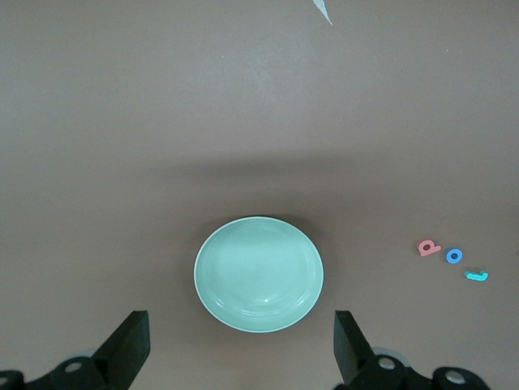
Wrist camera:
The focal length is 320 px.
Input: Distance from the jaw tips to the green plate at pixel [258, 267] along the approach axis?
[A] 20.4 cm
[B] 33.2 cm
Output: B
Input: Please report the left/right offset of the green plate from the gripper.
Output: Right: 0.4 cm
